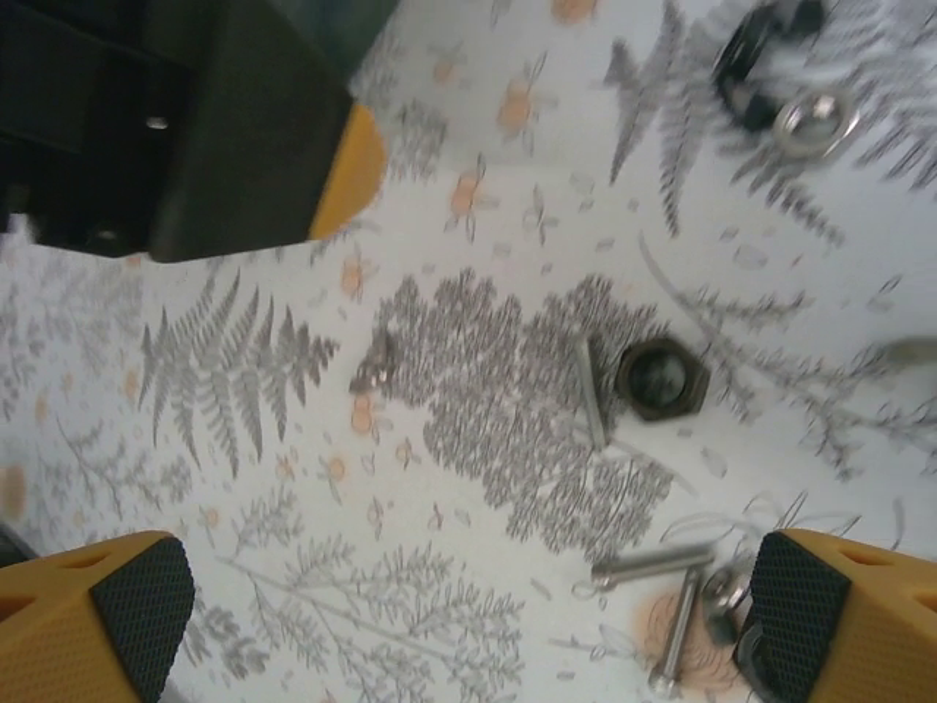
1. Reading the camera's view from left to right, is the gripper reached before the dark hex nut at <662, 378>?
yes
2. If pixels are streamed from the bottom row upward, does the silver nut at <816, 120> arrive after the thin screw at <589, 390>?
yes
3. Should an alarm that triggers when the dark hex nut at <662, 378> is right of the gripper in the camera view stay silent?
no
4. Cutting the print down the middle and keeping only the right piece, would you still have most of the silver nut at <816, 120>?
yes
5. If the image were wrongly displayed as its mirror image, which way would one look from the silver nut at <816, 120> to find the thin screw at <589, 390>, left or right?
right
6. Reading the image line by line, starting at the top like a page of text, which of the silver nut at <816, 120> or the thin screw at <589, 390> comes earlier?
the silver nut
